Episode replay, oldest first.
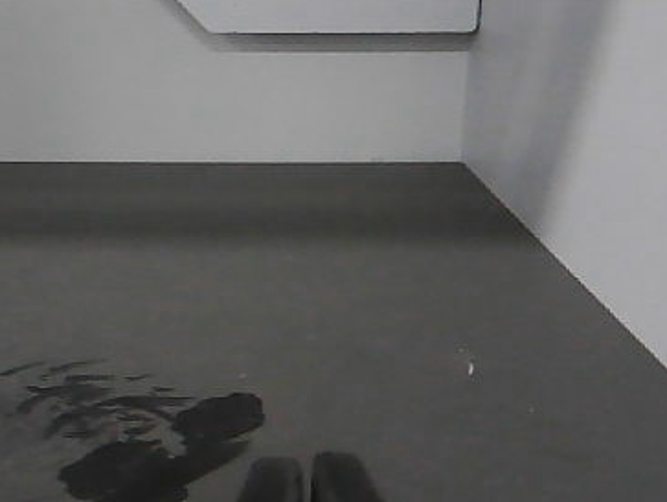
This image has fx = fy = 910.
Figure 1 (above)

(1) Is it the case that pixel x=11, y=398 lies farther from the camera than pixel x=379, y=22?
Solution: no
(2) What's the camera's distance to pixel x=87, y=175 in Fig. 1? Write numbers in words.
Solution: eight hundred eighty-three millimetres
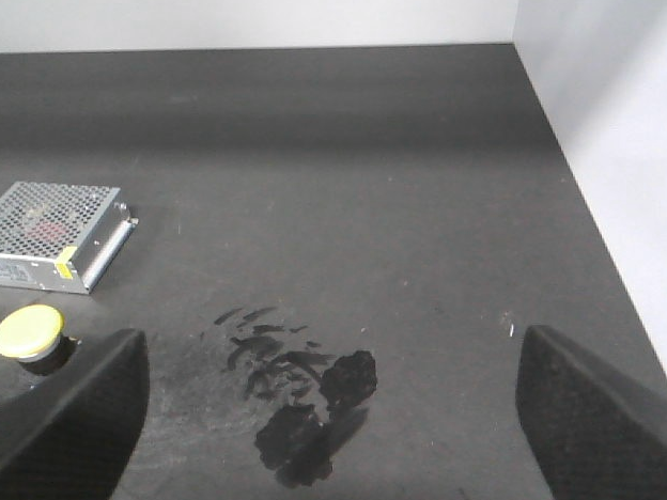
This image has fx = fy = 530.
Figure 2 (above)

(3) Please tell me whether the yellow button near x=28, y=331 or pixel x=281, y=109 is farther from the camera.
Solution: pixel x=281, y=109
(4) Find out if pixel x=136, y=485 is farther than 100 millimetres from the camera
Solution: yes
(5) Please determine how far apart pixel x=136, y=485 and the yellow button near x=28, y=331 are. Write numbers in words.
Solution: one hundred seventeen millimetres
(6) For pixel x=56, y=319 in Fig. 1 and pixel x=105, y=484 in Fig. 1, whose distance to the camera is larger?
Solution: pixel x=56, y=319 in Fig. 1
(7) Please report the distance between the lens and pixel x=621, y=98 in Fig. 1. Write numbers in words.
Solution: five hundred twenty-nine millimetres
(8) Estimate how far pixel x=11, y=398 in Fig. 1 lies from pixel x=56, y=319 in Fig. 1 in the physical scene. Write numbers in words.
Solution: one hundred two millimetres
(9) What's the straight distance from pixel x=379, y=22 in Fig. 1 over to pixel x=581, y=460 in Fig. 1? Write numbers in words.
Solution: six hundred eighteen millimetres
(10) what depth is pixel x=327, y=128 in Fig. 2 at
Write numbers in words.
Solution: six hundred thirty millimetres
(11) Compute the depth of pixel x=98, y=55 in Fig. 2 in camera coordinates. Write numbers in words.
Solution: eight hundred twenty-six millimetres
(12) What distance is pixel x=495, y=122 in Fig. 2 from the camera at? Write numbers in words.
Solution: six hundred nineteen millimetres
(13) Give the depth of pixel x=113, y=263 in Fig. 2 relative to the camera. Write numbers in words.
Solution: four hundred seventy-nine millimetres
